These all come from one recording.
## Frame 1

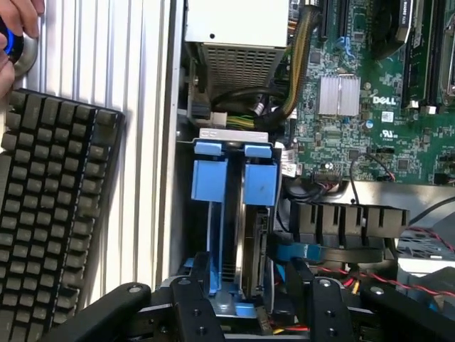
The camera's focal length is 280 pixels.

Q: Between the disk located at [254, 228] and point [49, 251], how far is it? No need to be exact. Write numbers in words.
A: Twenty-six centimetres.
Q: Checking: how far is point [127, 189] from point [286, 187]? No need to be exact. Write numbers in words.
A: Nineteen centimetres.
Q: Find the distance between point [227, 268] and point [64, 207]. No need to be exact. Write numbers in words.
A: Twenty-one centimetres.
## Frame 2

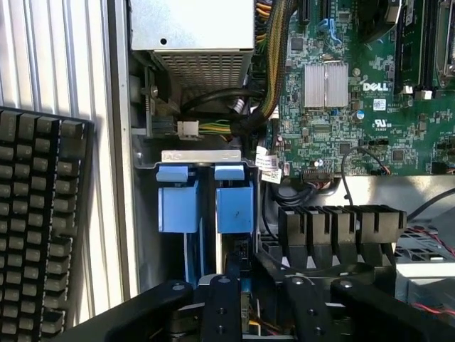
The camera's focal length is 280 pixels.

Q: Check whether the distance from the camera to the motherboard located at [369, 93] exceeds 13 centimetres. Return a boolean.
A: True
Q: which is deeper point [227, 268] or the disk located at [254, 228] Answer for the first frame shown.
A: Point [227, 268].
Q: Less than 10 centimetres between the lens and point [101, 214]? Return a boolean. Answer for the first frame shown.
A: False
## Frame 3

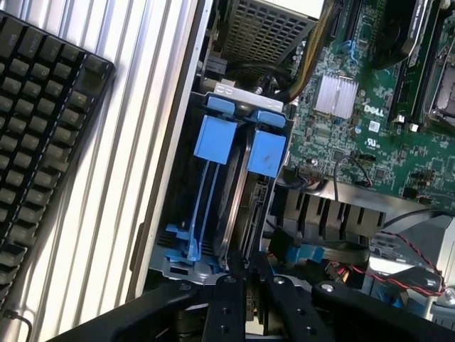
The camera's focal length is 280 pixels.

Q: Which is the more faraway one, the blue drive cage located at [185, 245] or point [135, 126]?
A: Point [135, 126].
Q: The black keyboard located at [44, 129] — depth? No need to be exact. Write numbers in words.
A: Twenty-seven centimetres.
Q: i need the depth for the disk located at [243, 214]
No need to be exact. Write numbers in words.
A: Eighteen centimetres.
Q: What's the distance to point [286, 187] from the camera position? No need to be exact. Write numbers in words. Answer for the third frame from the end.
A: Thirty-two centimetres.
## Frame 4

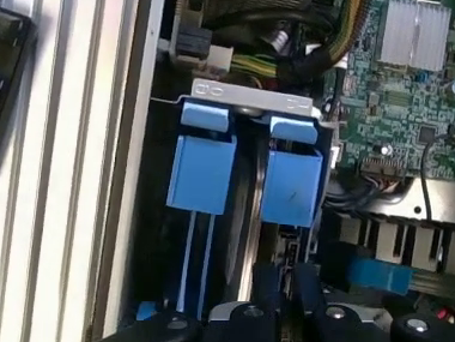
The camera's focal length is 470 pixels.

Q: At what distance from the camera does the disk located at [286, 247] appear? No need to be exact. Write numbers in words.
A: Eighteen centimetres.
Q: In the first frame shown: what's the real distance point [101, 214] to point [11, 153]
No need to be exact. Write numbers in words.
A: Twelve centimetres.
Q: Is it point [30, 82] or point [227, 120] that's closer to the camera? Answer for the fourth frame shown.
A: Point [227, 120].
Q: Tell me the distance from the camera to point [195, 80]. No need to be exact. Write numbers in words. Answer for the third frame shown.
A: Nineteen centimetres.
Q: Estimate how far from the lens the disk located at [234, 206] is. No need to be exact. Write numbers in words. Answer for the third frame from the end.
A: Sixteen centimetres.
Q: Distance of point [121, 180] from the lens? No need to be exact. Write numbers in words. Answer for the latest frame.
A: Sixteen centimetres.
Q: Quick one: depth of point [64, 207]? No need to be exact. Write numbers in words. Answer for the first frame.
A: Thirty-one centimetres.
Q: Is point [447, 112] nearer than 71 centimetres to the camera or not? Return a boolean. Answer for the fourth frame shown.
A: True
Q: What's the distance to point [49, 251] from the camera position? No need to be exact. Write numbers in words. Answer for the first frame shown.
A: Thirty-two centimetres.
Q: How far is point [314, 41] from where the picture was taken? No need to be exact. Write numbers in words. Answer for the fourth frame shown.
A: Twenty-eight centimetres.
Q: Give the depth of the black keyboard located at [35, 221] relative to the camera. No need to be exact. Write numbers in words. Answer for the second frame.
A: Twenty-eight centimetres.
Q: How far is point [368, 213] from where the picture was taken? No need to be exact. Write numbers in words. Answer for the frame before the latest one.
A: Twenty-six centimetres.
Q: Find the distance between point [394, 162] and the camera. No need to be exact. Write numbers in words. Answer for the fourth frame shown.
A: Thirty-two centimetres.
